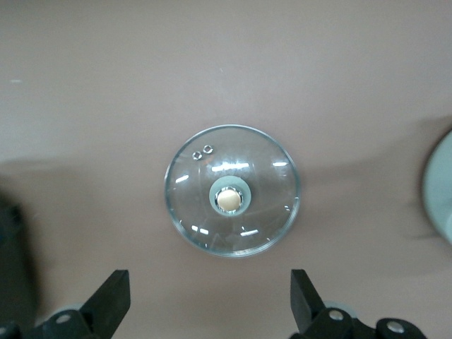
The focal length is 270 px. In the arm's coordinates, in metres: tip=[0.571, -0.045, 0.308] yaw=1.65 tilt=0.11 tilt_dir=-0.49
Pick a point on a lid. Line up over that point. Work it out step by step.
Lid: at (232, 189)
Spot straight below the gripper: (232, 178)
Offset right in the picture ~ 0.001 m
Offset up in the picture ~ -0.017 m
Picture right, in the arm's axes = (cos(yaw), sin(yaw)) = (cos(1.65), sin(1.65)) = (-0.079, 0.997)
Picture up, in the arm's axes = (-sin(yaw), cos(yaw)) = (-0.997, -0.079)
Move = offset right * picture right + offset up * picture up = 0.001 * (-0.079, 0.997) + (-0.017) * (-0.997, -0.079) = (0.017, 0.002) m
New position = tip + move = (0.571, -0.045) + (0.017, 0.002) = (0.588, -0.043) m
Distance to move = sqrt(0.017**2 + 0.002**2) = 0.017 m
Lined up before the move (within 0.02 m)? 0.017 < 0.02, so yes
